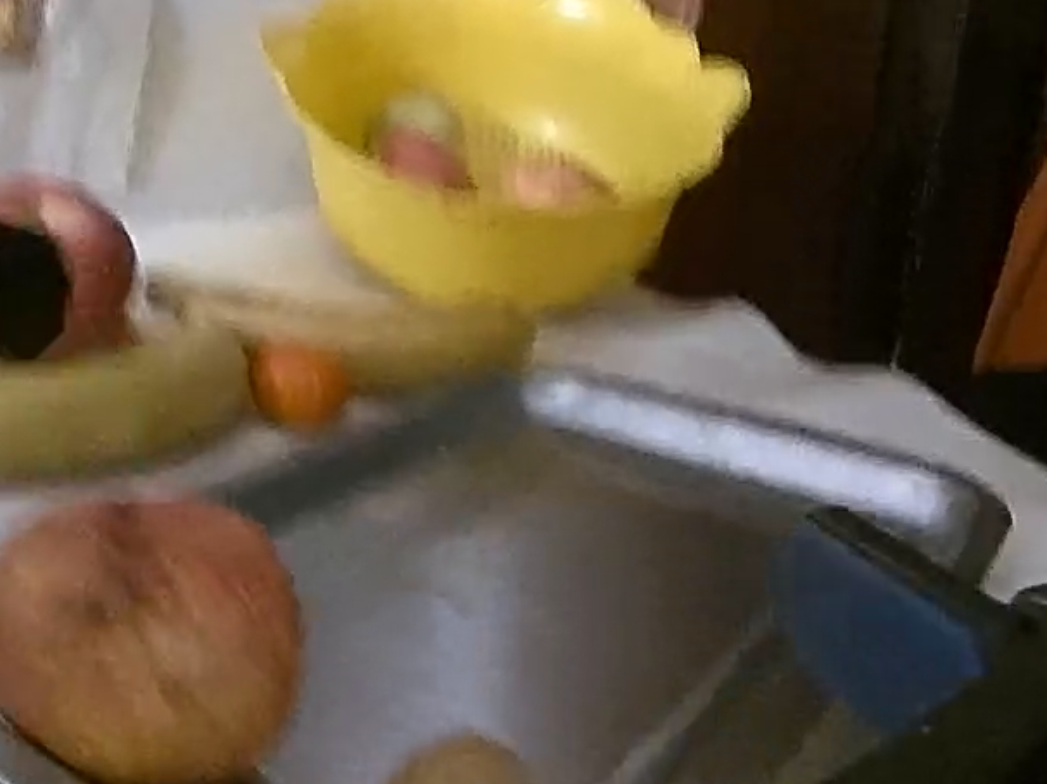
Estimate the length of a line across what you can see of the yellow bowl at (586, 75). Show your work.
Actual span ≈ 19.6 cm
Opposite edges: (296, 114), (716, 166)
Apparent span = √((716 − 296)² + (166 − 114)²) = 423 px
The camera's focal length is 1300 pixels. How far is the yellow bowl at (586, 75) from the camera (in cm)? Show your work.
Distance = focal length × actual span / apparent span = 1300 × 19.6 / 423 = 60.2 cm
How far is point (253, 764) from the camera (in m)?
0.26
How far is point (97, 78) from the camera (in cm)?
59.5
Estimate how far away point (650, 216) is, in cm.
55.4
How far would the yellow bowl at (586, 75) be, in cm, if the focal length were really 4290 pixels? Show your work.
Distance = focal length × actual span / apparent span = 4290 × 19.6 / 423 = 198.8 cm
